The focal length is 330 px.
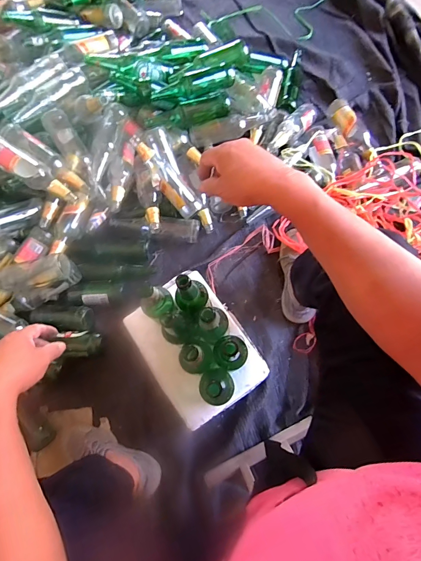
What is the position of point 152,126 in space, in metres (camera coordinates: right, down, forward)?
(-0.170, -0.455, 0.964)

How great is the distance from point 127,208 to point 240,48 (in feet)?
1.967

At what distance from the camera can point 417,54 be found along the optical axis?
42.60 inches

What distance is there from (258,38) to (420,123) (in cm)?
64.4

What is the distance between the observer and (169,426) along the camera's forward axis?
0.875m

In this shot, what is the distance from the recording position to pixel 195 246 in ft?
3.304

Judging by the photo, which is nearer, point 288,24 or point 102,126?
point 102,126

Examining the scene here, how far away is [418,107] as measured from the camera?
103.8 cm

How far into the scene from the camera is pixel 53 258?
80.7cm

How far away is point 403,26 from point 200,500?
5.158ft

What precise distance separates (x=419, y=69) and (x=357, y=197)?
1.912ft

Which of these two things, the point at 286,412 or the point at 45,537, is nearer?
the point at 45,537

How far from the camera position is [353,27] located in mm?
1156

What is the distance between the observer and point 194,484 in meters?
0.790

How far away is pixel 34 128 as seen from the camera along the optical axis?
0.907 metres

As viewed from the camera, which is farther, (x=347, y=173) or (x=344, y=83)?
(x=344, y=83)

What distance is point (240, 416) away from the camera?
0.818m

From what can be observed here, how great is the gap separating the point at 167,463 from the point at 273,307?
492mm

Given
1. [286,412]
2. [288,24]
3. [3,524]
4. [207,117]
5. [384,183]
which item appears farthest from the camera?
[288,24]

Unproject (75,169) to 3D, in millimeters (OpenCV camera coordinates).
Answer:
(-373, -308, 906)

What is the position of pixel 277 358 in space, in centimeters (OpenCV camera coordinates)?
(17.9, 20.8, 87.9)

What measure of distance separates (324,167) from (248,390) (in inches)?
27.30

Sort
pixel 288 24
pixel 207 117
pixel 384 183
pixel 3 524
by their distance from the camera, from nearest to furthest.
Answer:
pixel 3 524, pixel 384 183, pixel 207 117, pixel 288 24
